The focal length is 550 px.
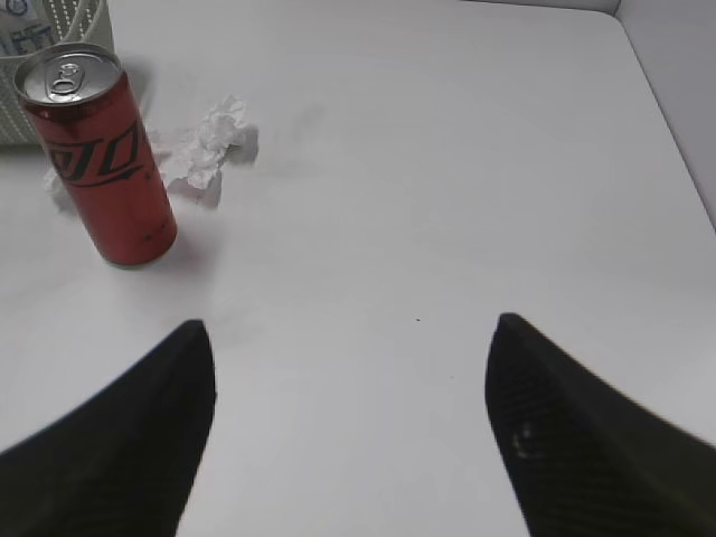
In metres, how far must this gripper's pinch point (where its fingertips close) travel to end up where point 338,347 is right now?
0.24

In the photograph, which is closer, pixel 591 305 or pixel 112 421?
pixel 112 421

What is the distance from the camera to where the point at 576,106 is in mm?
533

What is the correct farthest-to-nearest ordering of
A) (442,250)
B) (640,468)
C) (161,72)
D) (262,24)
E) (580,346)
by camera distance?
1. (262,24)
2. (161,72)
3. (442,250)
4. (580,346)
5. (640,468)

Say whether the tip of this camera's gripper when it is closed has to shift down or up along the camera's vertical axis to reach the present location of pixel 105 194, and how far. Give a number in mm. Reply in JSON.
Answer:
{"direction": "up", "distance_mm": 57}

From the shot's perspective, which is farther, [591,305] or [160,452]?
[591,305]

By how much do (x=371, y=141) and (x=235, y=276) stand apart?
0.18m

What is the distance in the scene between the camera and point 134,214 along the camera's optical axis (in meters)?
0.35

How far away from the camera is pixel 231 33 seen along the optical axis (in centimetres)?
57.8

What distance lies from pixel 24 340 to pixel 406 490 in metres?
0.25

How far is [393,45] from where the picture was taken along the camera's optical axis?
582 millimetres

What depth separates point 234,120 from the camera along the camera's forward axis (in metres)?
0.43

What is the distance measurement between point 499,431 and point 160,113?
17.96 inches

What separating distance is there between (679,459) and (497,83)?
1.727ft

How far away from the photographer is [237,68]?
539 millimetres

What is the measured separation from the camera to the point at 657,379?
1.161 feet

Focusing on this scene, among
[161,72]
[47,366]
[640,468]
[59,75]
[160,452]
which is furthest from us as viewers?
[161,72]

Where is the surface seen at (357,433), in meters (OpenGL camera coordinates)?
(-0.002, -0.108, -0.321)

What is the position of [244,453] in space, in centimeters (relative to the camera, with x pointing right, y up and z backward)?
(-6.5, -11.6, -31.0)

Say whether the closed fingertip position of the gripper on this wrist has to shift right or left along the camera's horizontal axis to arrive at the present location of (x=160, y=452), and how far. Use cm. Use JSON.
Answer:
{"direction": "left", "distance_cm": 3.2}

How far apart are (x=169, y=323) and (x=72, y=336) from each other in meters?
0.06

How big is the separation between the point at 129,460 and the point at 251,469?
9.66 inches

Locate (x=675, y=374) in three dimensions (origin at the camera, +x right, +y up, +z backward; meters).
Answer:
(0.203, -0.081, -0.357)

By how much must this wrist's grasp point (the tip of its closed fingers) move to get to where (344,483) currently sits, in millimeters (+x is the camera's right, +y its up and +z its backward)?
(-8, -104, -182)

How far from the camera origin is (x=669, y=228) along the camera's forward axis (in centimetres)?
43.8

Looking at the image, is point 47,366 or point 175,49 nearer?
point 47,366

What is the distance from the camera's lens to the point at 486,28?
615 mm
